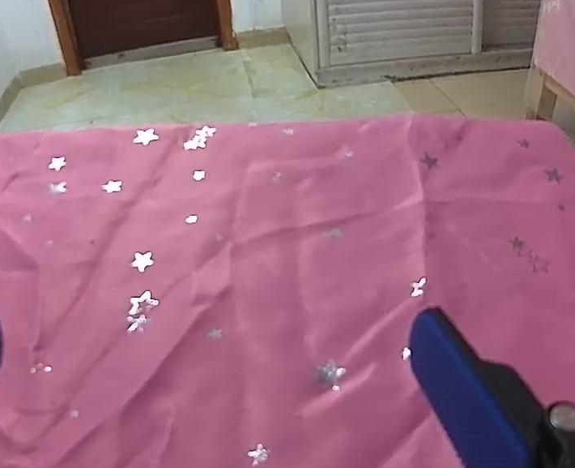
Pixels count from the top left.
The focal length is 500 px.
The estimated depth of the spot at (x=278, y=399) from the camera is 0.175 m.
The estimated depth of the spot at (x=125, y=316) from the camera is 0.204 m.
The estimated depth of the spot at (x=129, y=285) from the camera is 0.218 m.
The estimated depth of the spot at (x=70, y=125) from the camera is 1.946 m.
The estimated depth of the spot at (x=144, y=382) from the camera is 0.180 m.
